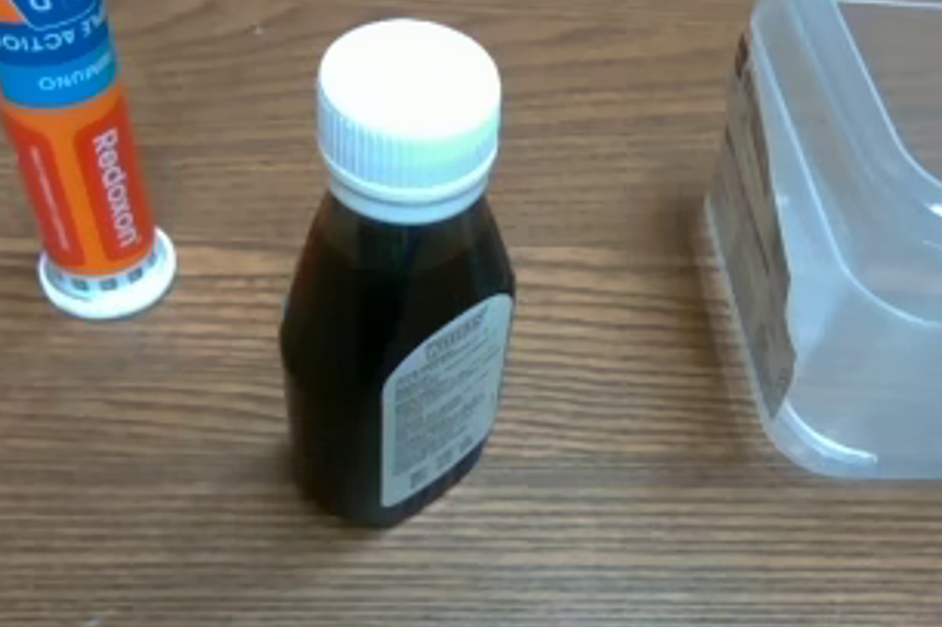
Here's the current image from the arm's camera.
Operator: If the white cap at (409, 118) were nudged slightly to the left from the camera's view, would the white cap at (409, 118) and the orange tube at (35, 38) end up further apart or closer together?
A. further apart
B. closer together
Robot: B
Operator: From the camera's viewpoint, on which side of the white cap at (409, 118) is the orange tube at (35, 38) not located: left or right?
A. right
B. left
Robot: A
